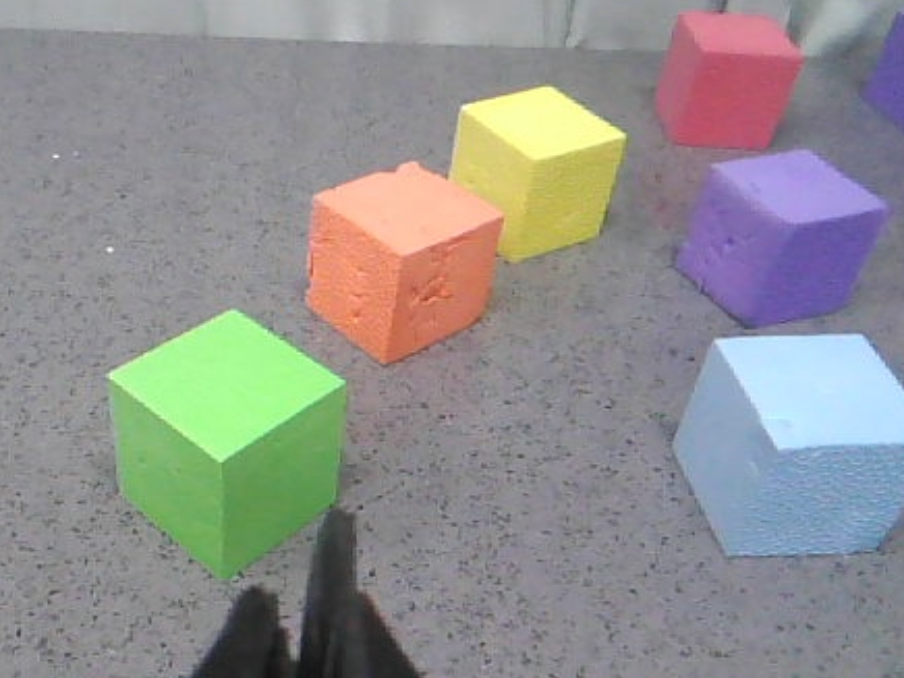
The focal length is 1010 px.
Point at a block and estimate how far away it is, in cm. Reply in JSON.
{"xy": [227, 415], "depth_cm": 34.2}
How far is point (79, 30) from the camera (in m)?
0.725
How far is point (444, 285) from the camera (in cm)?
45.3
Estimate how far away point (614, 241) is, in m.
0.549
